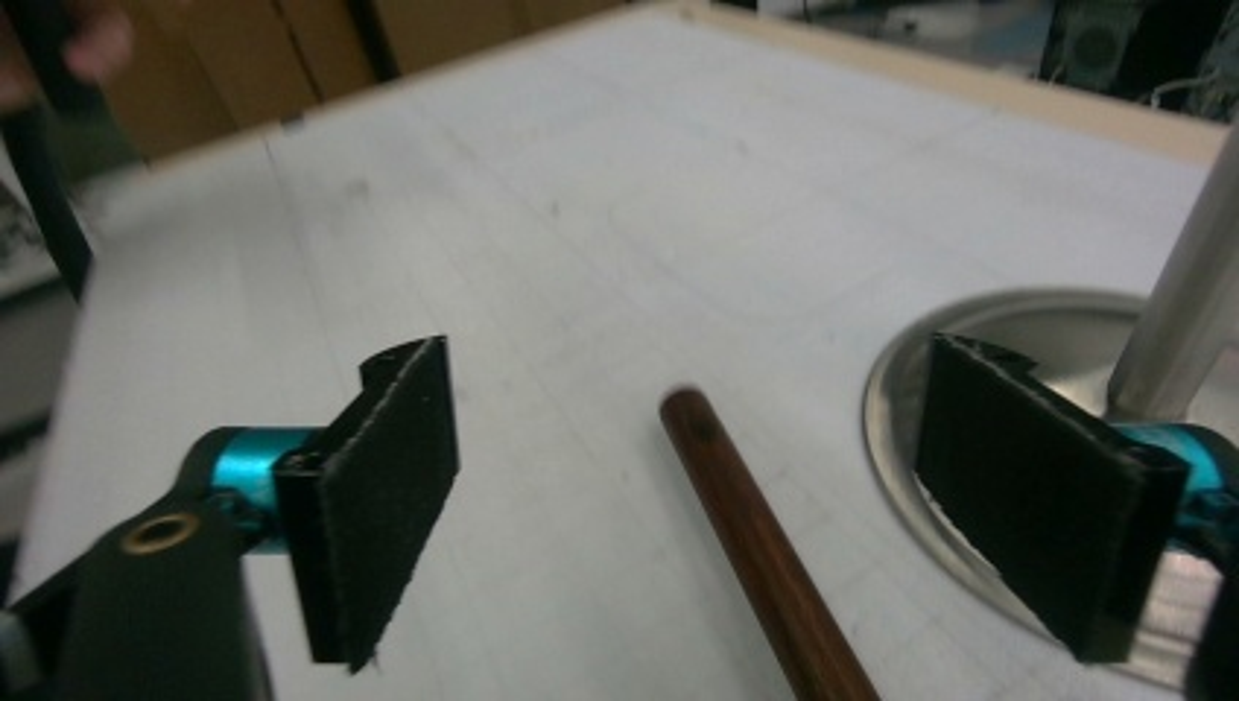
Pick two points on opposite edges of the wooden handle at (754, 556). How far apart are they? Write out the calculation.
Real span ≈ 1.7 cm
Endpoints: (733, 569), (786, 539)
Span in pixels = √((786 - 733)² + (569 - 539)²) = 61 px
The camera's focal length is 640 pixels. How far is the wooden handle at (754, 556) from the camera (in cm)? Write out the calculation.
Depth = focal length · real span / span in pixels = 640 · 1.7 / 61 = 17.8 cm
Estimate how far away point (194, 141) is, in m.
1.353
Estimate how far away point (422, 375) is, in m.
0.090
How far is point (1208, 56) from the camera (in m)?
1.315
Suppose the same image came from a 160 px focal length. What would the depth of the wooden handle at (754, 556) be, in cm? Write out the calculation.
Depth = focal length · real span / span in pixels = 160 · 1.7 / 61 = 4.5 cm
